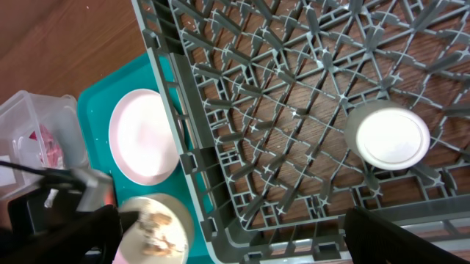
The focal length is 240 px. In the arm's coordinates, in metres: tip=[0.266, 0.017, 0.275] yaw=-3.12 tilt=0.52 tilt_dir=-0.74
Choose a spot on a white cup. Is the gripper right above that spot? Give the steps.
White cup: at (388, 138)
Going straight down, the gripper lands at: (306, 142)
Error right in the picture: about 0.080 m
Error up in the picture: about 0.020 m
Picture right, in the arm's axes = (cos(yaw), sin(yaw)) = (cos(-3.12), sin(-3.12)) = (-1.000, -0.022)
Picture up, in the arm's axes = (-sin(yaw), cos(yaw)) = (0.022, -1.000)
Move = error right * picture right + error up * picture up = 0.080 * (-1.000, -0.022) + 0.020 * (0.022, -1.000) = (-0.080, -0.022) m
New position = tip + move = (0.266, 0.017) + (-0.080, -0.022) = (0.186, -0.005) m
Length of the move = sqrt((-0.080)^2 + (-0.022)^2) = 0.083 m
Lined up (within 0.02 m)? 0.083 >= 0.02, so no
